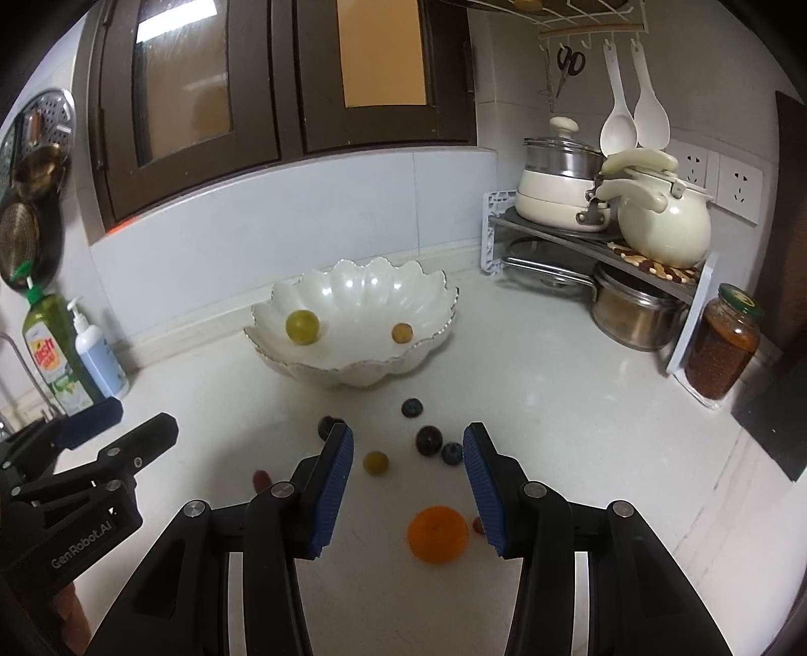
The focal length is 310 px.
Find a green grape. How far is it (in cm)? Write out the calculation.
Pixel: (301, 324)
Endpoints: (285, 327), (319, 327)
Size in pixels = 319 - 285 = 34 px
Physical size: about 4.8 cm
Depth = focal length * physical size / size in pixels = 310 * 4.8 / 34 = 43.8 cm
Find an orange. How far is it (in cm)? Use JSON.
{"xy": [438, 531], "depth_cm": 19.1}
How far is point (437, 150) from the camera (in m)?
0.486
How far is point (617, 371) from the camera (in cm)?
35.3
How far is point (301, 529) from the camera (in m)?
0.065
